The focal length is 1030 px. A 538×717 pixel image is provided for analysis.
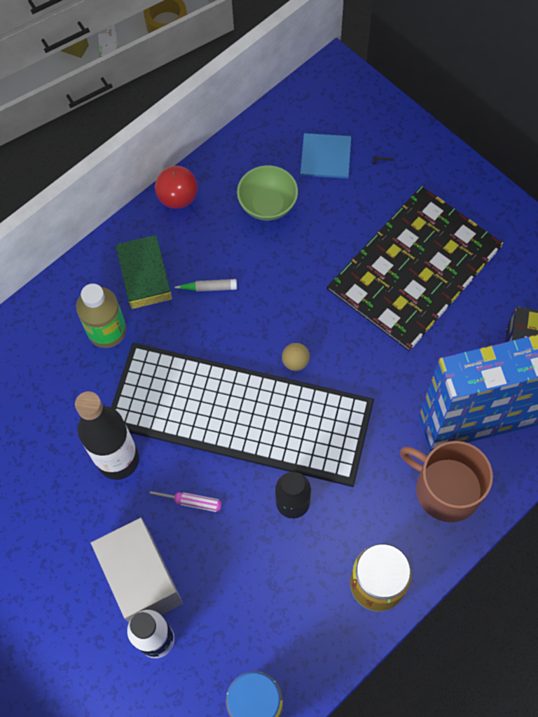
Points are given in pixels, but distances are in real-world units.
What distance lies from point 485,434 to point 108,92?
58.66 inches

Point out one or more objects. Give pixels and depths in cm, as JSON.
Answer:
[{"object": "tile", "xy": [326, 155], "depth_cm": 161.0}, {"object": "bottle", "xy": [293, 495], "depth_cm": 131.5}]

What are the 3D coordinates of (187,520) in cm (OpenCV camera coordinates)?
(-11.1, 22.1, 140.0)

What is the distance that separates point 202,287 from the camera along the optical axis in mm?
1518

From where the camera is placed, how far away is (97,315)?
55.63 inches

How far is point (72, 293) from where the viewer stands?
1534mm

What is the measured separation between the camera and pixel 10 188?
2.402 m

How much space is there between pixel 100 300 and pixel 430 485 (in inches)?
20.37

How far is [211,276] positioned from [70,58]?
1.231m

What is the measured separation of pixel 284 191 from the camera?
158.2 centimetres

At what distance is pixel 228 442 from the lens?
1.423 metres

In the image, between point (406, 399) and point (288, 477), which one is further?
point (406, 399)

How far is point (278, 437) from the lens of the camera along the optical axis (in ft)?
4.673

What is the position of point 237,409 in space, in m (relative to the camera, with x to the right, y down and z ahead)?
(-0.045, 0.072, 1.444)

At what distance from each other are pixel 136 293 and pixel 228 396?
0.206 meters

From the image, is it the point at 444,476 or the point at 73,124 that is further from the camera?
the point at 73,124

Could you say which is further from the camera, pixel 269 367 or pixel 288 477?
pixel 269 367

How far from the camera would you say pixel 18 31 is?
7.419 ft
